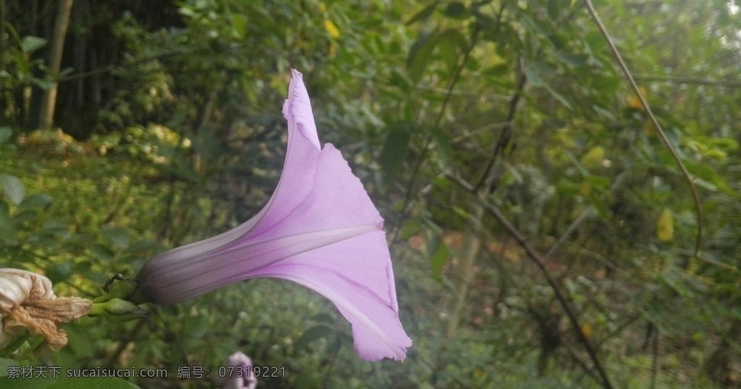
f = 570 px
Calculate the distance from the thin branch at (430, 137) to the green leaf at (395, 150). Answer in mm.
Roughly 71 millimeters in a straight line.
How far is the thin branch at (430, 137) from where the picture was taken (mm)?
About 514 millimeters.
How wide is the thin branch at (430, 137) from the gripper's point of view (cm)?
About 0.4 centimeters, judging by the image.
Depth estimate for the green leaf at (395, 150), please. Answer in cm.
Roughly 45.4 centimeters.
